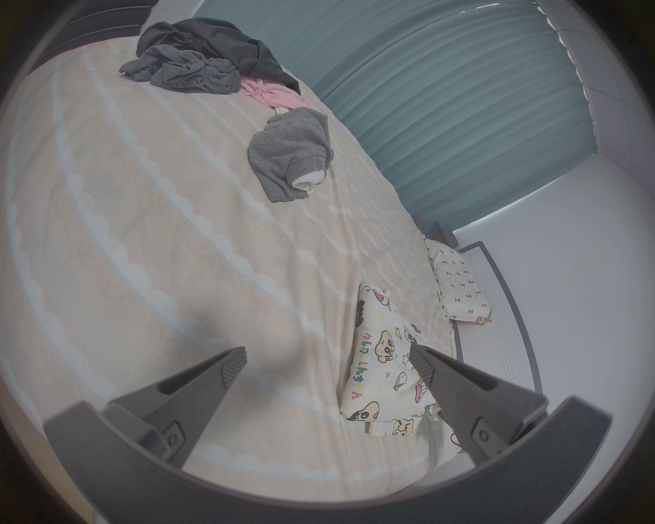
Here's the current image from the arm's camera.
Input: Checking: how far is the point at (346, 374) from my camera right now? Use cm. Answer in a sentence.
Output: The estimated depth of the point at (346, 374) from the camera is 20.0 centimetres.
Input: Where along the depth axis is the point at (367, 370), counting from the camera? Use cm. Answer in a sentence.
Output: In camera coordinates, the point at (367, 370) has a depth of 18.5 centimetres.
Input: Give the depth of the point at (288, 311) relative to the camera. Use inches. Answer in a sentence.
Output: The point at (288, 311) is at a depth of 7.1 inches.
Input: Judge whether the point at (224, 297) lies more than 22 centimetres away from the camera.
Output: No.
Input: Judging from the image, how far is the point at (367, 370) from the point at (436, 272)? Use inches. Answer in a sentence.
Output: The real-world distance between the point at (367, 370) and the point at (436, 272) is approximately 42.9 inches.
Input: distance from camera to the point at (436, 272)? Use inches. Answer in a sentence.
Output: Along the camera's viewing axis, the point at (436, 272) is 41.1 inches out.
